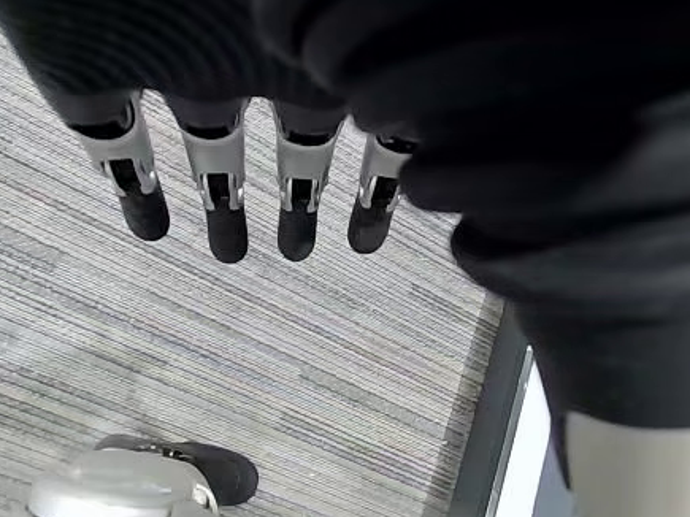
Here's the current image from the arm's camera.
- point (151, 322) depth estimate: 50.8 centimeters
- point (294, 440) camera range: 52.8 centimeters
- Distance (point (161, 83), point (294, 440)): 50.1 centimeters
